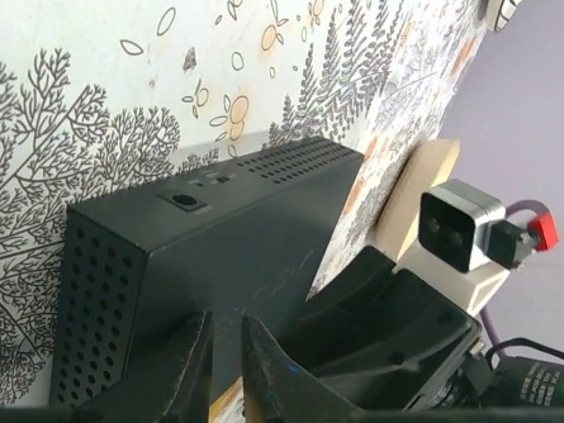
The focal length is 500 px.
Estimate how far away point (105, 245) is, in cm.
11.3
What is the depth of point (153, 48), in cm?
11.6
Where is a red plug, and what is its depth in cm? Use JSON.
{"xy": [541, 227], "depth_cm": 26.4}
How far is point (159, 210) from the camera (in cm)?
12.5
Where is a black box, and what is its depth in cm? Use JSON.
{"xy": [227, 239], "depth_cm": 14.1}
